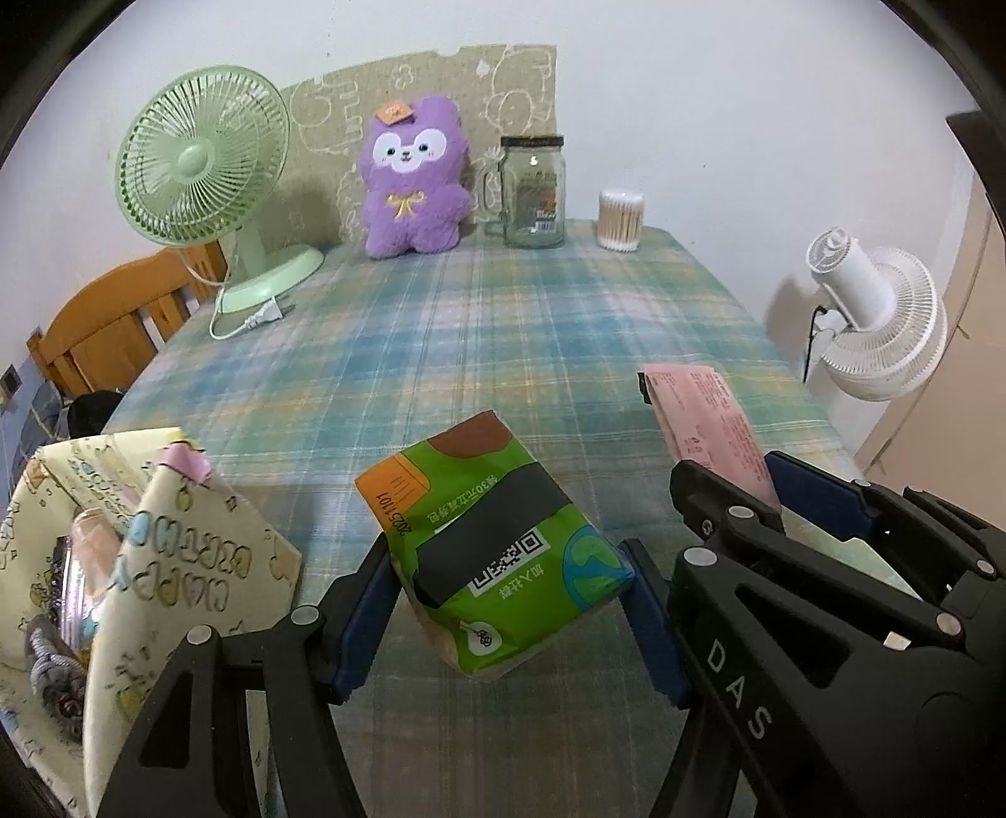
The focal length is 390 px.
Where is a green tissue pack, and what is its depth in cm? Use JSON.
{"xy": [498, 541], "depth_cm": 9.9}
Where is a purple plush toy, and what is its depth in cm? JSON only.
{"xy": [411, 182], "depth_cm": 36.3}
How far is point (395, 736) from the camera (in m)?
0.116
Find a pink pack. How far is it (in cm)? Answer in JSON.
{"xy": [711, 428], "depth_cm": 14.1}
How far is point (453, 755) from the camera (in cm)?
11.2
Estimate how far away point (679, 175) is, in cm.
43.0
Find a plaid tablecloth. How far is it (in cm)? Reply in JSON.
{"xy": [503, 327], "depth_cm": 29.8}
